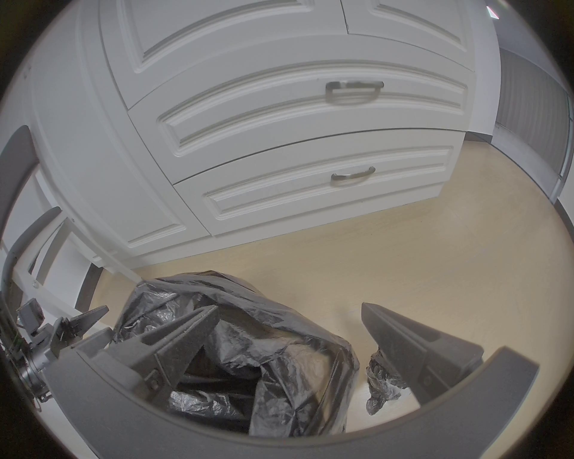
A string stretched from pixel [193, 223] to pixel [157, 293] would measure 0.302m.
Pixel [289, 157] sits 0.289m from the camera.
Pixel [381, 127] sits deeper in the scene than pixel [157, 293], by 0.135m.
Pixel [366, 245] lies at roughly 0.392m from the camera.
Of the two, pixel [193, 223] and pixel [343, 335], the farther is pixel [193, 223].
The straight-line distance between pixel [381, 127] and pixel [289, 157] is 0.203m.
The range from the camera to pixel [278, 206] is 0.377m.
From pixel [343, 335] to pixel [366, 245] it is 0.236m.
